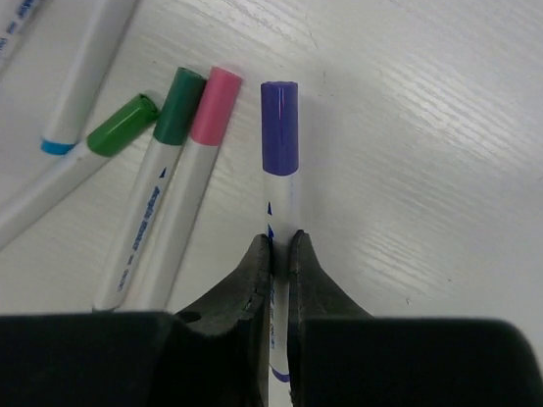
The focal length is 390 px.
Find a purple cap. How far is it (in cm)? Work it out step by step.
Position in the image: (279, 96)
Endpoints: (279, 82), (280, 174)
Size in the image = √((280 - 279)² + (174 - 82)²) = 92 px
Physical size ≈ 3.1 cm
Depth = focal length × physical size / size in the image = 390 × 3.1 / 92 = 13.1 cm
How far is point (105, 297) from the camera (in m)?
0.18
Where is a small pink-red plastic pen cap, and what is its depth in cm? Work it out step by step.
Position in the image: (221, 92)
Endpoints: (203, 144), (227, 71)
Size in the image = √((227 - 203)² + (144 - 71)²) = 77 px
Physical size ≈ 3.1 cm
Depth = focal length × physical size / size in the image = 390 × 3.1 / 77 = 15.7 cm
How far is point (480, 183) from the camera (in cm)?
16.7
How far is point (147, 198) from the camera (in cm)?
16.8
